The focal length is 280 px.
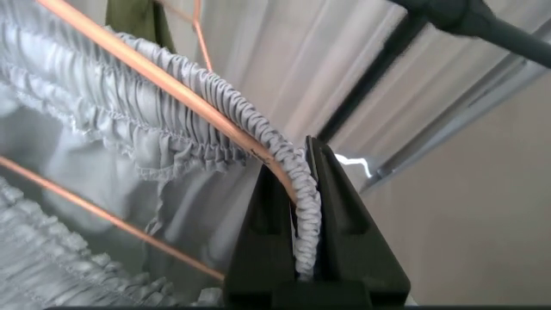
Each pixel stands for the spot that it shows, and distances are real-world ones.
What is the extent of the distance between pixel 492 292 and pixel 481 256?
0.13 m

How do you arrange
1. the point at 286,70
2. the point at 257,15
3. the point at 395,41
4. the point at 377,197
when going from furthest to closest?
1. the point at 377,197
2. the point at 286,70
3. the point at 257,15
4. the point at 395,41

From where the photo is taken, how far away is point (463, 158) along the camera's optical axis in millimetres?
1179

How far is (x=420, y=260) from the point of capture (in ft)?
4.22

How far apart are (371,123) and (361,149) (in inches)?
9.87

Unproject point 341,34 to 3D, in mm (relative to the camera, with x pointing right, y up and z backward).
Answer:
(256, 451, -1031)

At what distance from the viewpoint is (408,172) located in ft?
4.60

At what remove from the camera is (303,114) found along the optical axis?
1.39 m

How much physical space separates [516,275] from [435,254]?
0.29 metres

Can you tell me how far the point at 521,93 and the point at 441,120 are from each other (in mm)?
374

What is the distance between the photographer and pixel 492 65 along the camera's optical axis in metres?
1.15

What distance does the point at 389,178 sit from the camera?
58.98 inches

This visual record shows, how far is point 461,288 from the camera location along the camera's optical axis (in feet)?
3.66

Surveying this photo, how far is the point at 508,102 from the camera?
1.06 metres

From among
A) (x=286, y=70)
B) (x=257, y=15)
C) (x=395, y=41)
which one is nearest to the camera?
(x=395, y=41)

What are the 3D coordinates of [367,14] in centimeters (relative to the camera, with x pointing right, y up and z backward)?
(33.3, 49.6, -97.2)

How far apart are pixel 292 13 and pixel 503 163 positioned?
96.7cm

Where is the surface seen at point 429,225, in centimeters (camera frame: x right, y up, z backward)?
(72.3, -32.2, -127.3)

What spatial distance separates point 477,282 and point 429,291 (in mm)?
220

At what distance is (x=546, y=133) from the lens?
94.7 centimetres

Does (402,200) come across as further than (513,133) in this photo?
Yes

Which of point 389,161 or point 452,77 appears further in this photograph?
point 389,161
